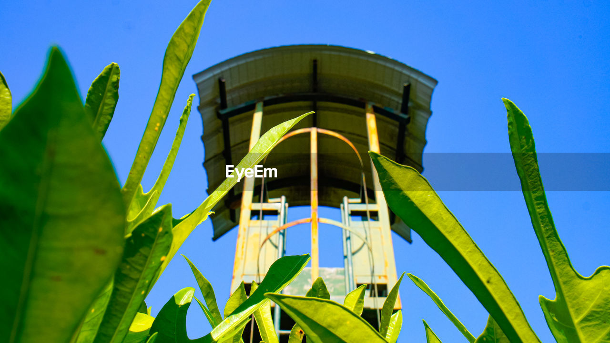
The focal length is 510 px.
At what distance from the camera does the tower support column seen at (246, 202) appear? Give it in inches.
191.7
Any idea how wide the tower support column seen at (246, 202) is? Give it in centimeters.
8.7
